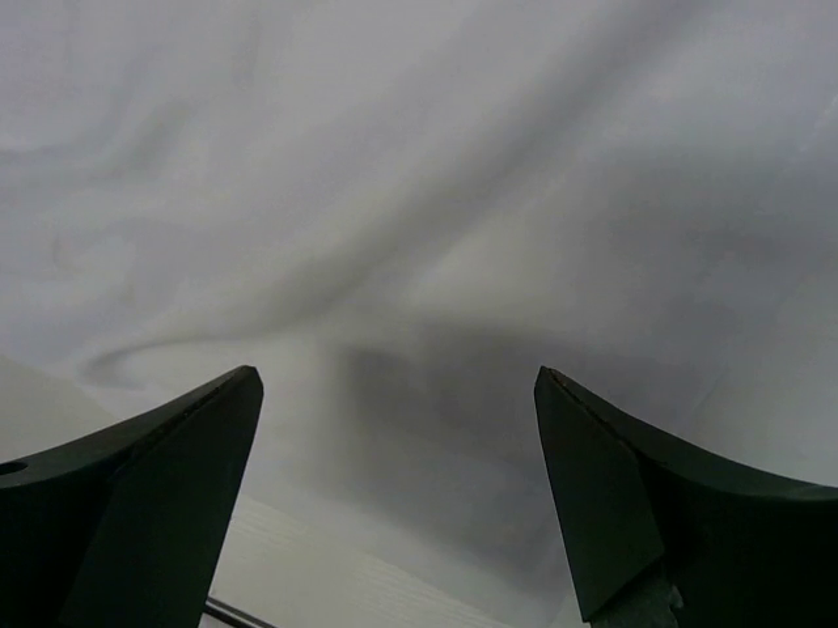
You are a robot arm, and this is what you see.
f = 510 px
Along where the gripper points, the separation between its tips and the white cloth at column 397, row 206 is 4 centimetres.
